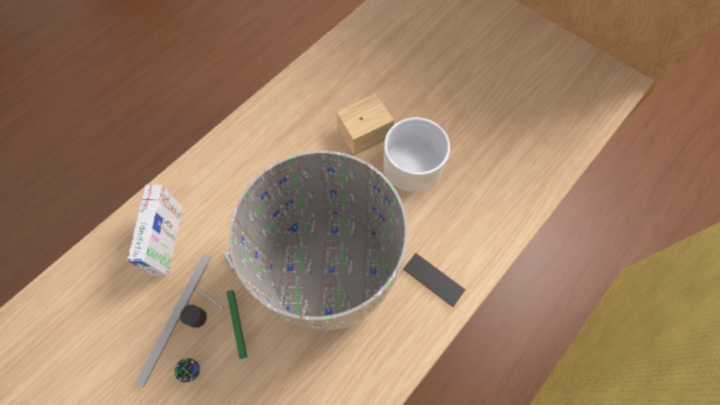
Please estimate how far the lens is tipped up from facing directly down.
23 deg

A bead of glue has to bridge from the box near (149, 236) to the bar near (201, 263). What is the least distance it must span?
36 mm

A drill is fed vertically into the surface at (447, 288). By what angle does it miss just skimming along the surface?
90 deg

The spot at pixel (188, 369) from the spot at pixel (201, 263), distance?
153 mm

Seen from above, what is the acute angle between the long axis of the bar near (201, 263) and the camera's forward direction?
22 deg

